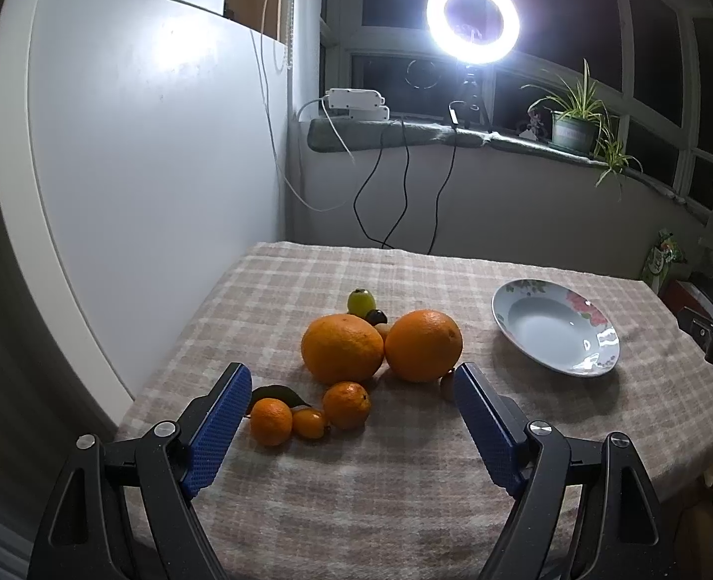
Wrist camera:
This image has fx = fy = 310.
the point at column 492, row 453 z-depth	7.5 centimetres.
the point at column 470, row 45 observed depth	58.0 centimetres.
more remote of the point at column 354, row 256 and the point at column 524, row 235	The point at column 524, row 235.
farthest of the point at column 259, row 285 and the point at column 296, row 249	The point at column 296, row 249.
the point at column 221, row 165 range from camera	39.8 centimetres.
the point at column 221, row 165 → the point at column 259, row 285 length	19.2 centimetres.
